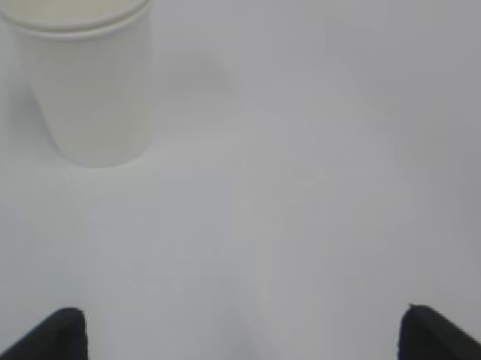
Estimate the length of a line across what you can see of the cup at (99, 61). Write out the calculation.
Real size ≈ 5.9 cm
Edge pixels: (20, 61), (151, 61)
Apparent size = 151 − 20 = 131 px
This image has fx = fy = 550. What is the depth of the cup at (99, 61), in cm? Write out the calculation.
Depth = focal length × real size ÷ apparent size = 550 × 5.9 ÷ 131 = 24.8 cm
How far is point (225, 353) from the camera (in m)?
0.212
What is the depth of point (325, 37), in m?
0.387
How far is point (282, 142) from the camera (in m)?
0.305
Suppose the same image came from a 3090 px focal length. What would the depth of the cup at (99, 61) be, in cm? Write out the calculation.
Depth = focal length × real size ÷ apparent size = 3090 × 5.9 ÷ 131 = 139.2 cm
